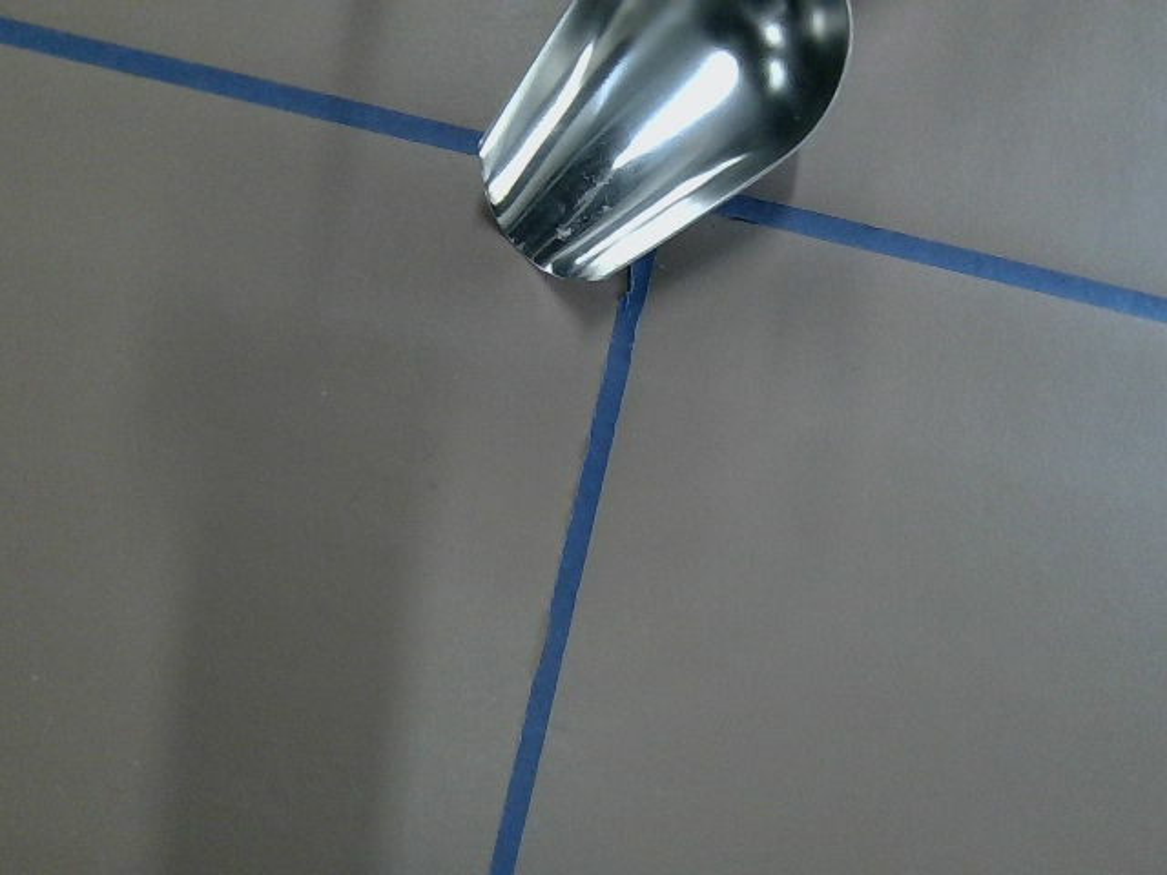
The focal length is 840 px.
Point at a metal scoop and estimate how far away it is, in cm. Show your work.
Location: (653, 108)
Edge pixels: (484, 139), (803, 139)
Size in the image = 803 - 484 = 319 px
Actual size ≈ 12.0 cm
Depth = focal length × actual size / size in the image = 840 × 12.0 / 319 = 31.6 cm
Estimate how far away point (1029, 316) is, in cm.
35.3
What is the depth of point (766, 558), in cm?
35.4
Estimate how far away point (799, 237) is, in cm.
34.6
